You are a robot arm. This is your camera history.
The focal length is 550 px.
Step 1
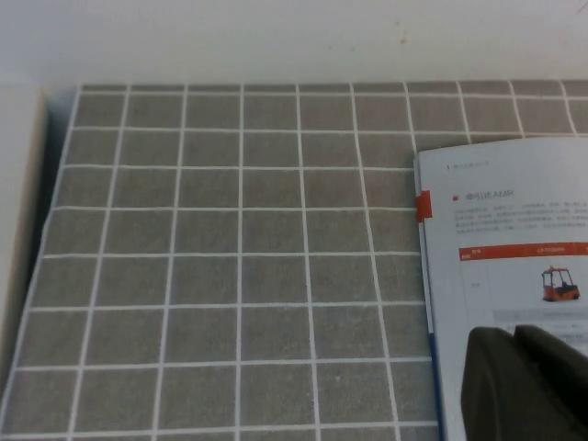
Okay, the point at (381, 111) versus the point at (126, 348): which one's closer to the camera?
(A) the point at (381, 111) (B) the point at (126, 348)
B
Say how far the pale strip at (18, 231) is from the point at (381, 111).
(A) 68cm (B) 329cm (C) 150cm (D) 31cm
D
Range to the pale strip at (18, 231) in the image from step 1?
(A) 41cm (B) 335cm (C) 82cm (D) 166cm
A
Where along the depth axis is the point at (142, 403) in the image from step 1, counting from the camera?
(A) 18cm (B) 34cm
B
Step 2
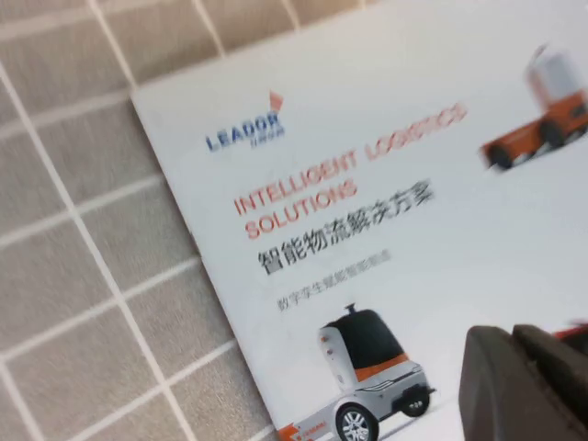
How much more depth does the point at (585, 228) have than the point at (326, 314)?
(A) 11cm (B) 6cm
A
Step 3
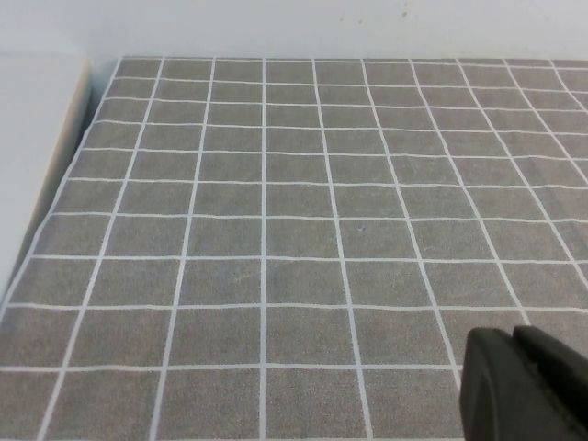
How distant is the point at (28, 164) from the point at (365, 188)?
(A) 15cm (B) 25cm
B
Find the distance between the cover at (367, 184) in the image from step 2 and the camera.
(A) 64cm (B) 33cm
B
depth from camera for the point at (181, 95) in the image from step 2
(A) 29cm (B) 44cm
A
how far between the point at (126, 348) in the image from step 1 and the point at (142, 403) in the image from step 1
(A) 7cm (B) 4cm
B
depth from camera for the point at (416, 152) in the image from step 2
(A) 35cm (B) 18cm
A
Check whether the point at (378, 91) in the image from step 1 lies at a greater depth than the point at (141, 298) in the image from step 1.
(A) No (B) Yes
B
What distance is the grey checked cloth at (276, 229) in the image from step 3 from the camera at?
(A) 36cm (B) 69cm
A
